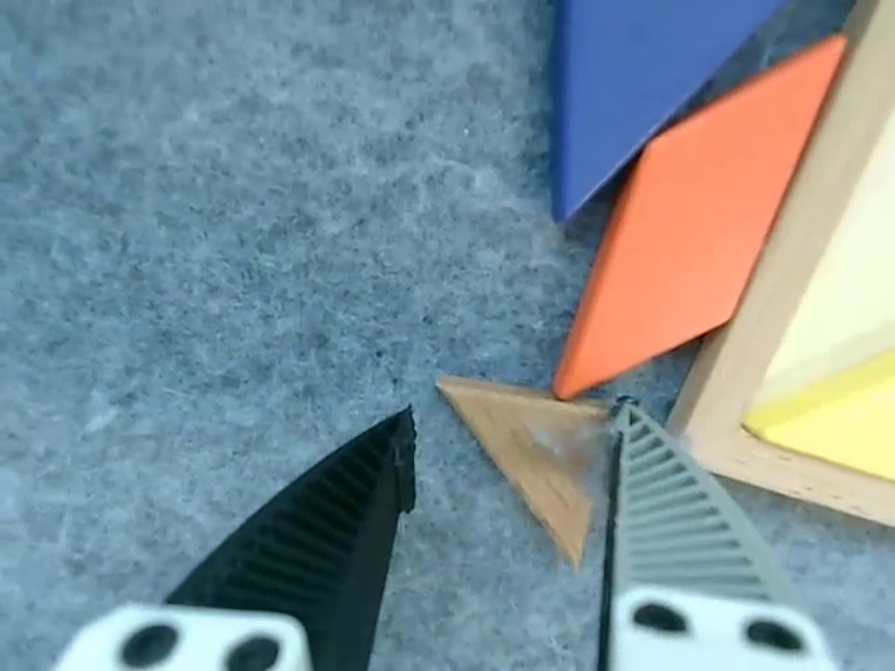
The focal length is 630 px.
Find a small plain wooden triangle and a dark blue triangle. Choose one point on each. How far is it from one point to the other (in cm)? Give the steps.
Small plain wooden triangle: pixel (539, 453), depth: about 12.7 cm
Dark blue triangle: pixel (638, 77), depth: about 10.0 cm
Gap in the image plane: about 6.5 cm
Depth gap = 12.7 - 10.0 = 2.7 cm
Distance = sqrt(gap in the image plane^2 + depth gap^2) = sqrt(6.5^2 + 2.7^2) = 7.0 cm
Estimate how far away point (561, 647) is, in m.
0.141
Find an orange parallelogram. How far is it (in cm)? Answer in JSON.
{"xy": [699, 224], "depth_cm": 10.6}
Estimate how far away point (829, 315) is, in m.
0.117
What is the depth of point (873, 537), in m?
0.132
